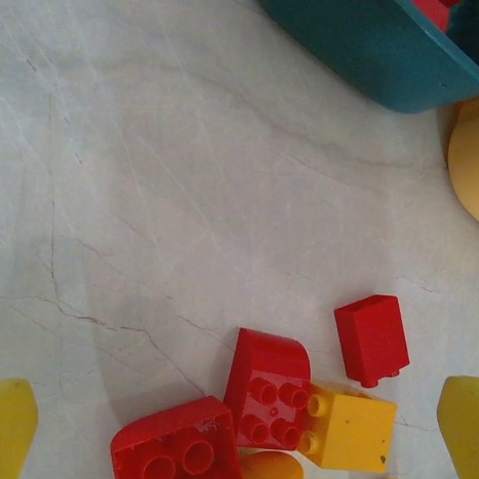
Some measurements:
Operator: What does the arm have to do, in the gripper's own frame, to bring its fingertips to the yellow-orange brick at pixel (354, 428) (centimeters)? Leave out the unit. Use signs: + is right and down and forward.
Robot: (5.3, 7.7, 5.6)
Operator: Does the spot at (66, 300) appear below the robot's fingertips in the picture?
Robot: No
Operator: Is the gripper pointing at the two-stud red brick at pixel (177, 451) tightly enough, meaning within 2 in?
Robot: No
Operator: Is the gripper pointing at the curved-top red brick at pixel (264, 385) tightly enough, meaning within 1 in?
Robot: No
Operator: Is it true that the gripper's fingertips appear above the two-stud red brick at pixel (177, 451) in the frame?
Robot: Yes
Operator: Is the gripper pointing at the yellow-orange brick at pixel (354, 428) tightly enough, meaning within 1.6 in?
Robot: No
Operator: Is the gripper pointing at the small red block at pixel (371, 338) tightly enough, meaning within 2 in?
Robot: No
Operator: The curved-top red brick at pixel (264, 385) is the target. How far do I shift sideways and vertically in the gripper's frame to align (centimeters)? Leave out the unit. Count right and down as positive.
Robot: (1.2, 5.2)
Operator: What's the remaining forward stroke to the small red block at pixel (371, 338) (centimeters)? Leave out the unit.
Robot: 9.5
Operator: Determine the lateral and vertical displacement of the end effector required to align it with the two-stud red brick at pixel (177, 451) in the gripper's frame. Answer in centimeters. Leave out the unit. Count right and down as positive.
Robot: (-2.2, 6.5)
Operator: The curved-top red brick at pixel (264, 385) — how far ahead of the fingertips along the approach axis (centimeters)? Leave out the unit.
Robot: 5.7
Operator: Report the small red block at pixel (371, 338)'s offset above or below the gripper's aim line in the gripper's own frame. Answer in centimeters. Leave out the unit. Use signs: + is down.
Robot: 5.9
